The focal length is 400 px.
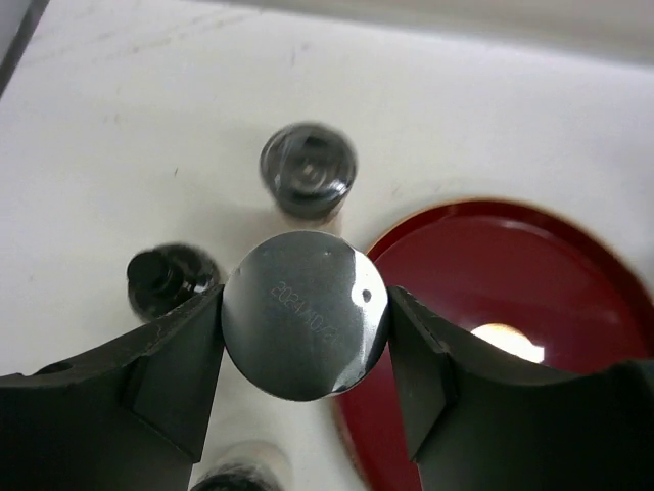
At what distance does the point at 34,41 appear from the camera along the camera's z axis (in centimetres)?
44.0

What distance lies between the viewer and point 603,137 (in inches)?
16.89

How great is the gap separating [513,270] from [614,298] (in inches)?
3.81

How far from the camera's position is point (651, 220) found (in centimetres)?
40.0

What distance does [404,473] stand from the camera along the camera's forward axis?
0.32 metres

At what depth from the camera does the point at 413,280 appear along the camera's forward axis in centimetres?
36.8

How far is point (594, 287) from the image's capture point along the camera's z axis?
0.37 metres

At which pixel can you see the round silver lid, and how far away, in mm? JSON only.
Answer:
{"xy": [305, 312], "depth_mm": 130}

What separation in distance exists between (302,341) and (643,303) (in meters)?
0.37

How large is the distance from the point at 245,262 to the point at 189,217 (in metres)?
0.27

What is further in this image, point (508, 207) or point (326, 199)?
point (508, 207)

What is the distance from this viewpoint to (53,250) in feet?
1.21

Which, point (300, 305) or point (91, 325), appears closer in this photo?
point (300, 305)

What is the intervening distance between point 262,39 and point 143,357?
456 mm

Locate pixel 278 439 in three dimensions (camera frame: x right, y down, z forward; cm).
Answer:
(-3.4, 15.5, 32.7)

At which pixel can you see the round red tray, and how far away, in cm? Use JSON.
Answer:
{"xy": [511, 257], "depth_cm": 37.8}

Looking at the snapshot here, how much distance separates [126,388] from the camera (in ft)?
0.24

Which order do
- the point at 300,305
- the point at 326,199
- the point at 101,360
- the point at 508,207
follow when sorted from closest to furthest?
1. the point at 101,360
2. the point at 300,305
3. the point at 326,199
4. the point at 508,207

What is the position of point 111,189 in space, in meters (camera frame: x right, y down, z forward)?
(-0.204, -0.060, 0.389)
